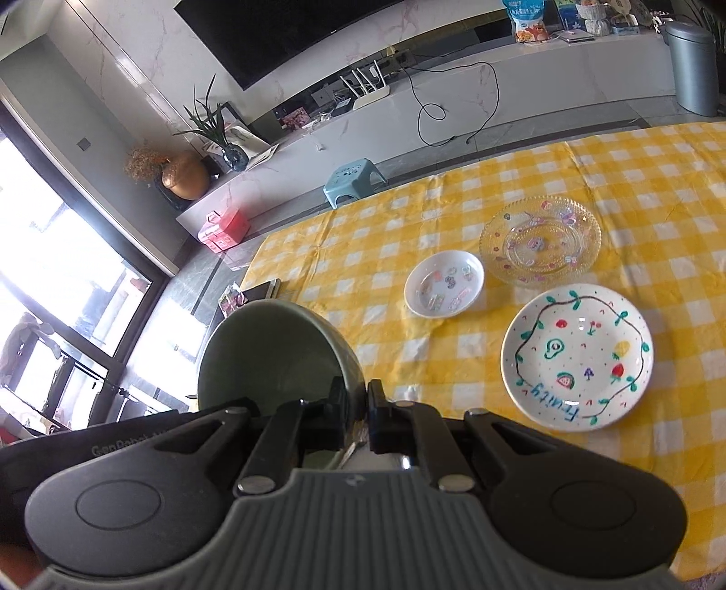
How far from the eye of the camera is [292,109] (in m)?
1.709

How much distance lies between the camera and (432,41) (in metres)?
1.252

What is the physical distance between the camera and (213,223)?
188.7 centimetres

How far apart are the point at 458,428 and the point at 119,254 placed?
2736 millimetres

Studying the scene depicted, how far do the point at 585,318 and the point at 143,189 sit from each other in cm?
272.5

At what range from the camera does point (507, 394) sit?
280 mm

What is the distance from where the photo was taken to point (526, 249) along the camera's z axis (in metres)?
0.356

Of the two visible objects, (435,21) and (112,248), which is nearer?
(435,21)

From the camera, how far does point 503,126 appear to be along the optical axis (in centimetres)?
127.2

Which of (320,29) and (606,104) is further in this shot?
(320,29)

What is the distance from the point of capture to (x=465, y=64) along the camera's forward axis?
115.7 cm

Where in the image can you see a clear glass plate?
(540, 241)

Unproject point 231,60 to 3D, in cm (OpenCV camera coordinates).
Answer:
(-65.9, -127.9, 134.5)

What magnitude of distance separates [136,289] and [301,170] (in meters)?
1.744

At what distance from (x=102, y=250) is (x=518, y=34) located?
2.971m

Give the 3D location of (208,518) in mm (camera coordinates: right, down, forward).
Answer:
(-25, 35, 45)

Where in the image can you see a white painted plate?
(576, 356)

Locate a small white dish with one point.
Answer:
(443, 283)

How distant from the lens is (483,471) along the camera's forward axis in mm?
68

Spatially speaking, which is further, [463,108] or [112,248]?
[112,248]
